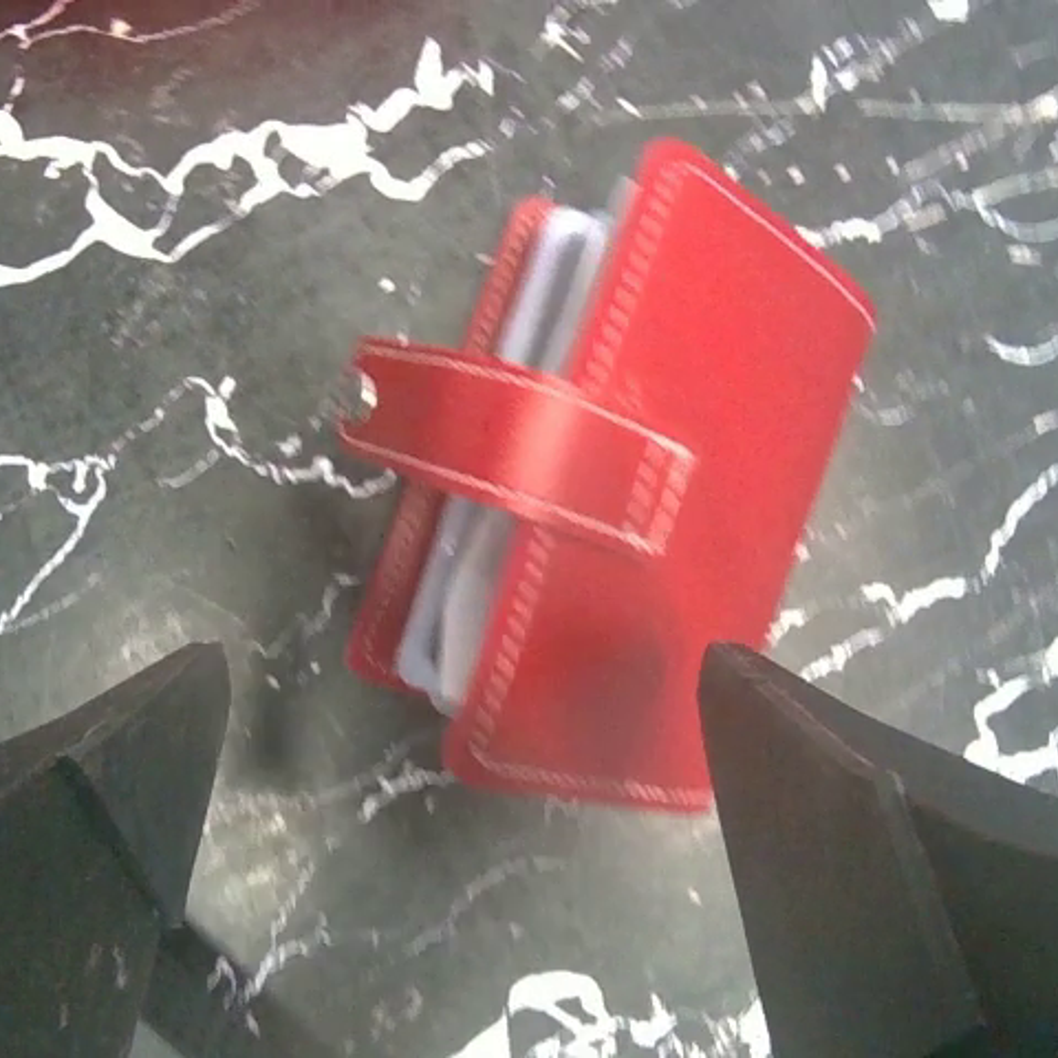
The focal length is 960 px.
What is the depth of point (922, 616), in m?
0.208
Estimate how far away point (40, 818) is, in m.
0.086
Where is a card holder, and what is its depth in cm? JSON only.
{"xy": [631, 463], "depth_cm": 15.0}
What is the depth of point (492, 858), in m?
0.201
